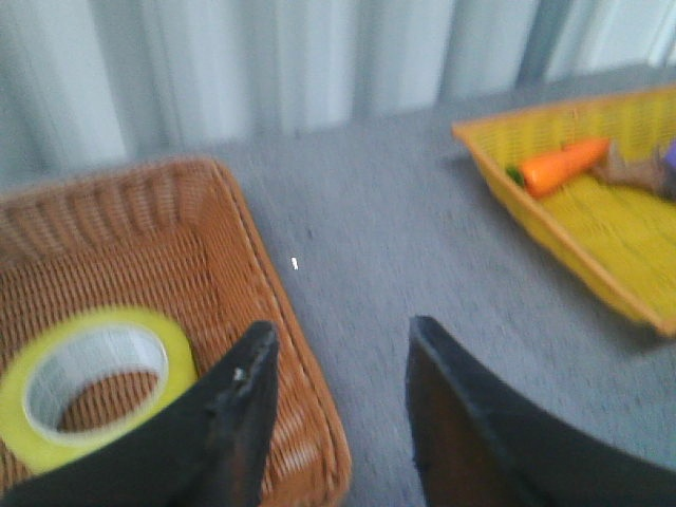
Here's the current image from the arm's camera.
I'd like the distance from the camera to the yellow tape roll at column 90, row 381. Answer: about 358 mm
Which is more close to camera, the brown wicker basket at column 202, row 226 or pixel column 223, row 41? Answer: the brown wicker basket at column 202, row 226
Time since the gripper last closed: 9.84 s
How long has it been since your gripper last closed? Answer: It has been 9.84 s since my gripper last closed.
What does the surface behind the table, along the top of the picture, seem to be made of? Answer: It seems to be made of pale, hanging fabric, like a curtain.
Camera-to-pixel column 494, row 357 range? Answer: about 408 mm
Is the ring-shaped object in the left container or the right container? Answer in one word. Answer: Left
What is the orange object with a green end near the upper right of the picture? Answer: It looks like a toy carrot.
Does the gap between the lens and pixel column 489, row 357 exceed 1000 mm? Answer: no
